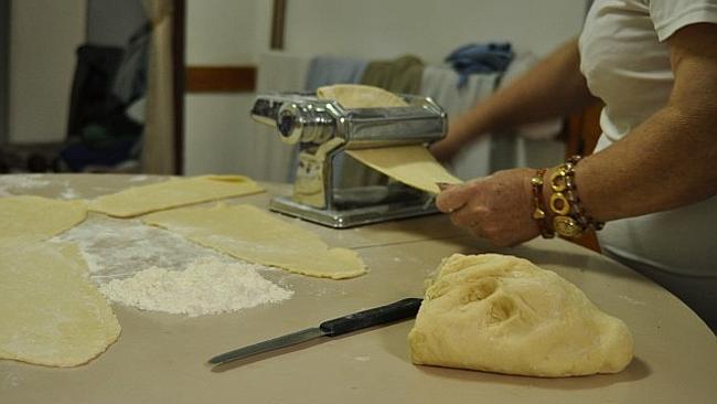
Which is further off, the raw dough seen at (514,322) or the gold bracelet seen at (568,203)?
gold bracelet
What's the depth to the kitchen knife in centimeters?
117
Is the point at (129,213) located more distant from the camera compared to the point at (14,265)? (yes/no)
yes
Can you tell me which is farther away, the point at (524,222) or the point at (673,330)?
point at (524,222)
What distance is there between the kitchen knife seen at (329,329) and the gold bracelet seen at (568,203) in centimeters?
36
